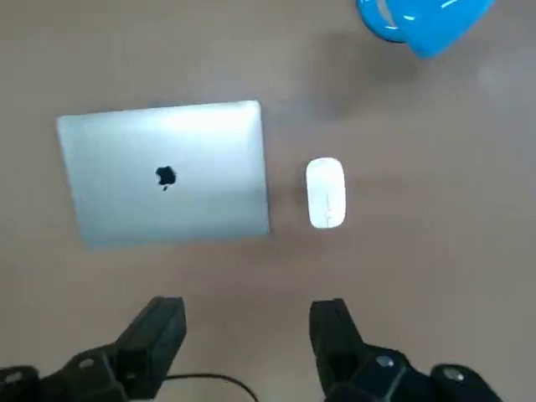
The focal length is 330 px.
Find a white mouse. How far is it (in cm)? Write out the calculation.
Location: (324, 173)
Edge pixels: (323, 157), (329, 228)
Span in pixels = √((329 - 323)² + (228 - 157)²) = 71 px
Actual span ≈ 11.3 cm
Depth = focal length × actual span / span in pixels = 330 × 11.3 / 71 = 52.5 cm
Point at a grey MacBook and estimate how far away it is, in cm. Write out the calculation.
Location: (166, 175)
Edge pixels: (69, 182), (264, 167)
Span in pixels = √((264 - 69)² + (182 - 167)²) = 196 px
Actual span ≈ 30.6 cm
Depth = focal length × actual span / span in pixels = 330 × 30.6 / 196 = 51.5 cm
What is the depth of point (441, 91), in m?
0.492
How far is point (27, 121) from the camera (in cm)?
48.8
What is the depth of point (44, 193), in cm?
51.0
